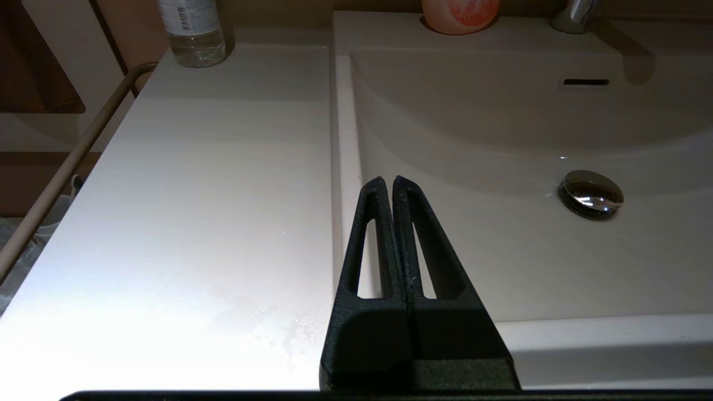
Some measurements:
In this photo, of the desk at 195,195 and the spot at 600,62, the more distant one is the spot at 600,62.
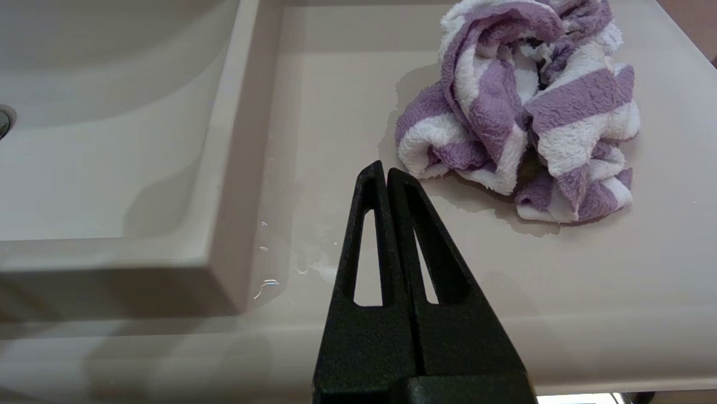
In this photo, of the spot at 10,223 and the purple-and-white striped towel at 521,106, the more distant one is the spot at 10,223.
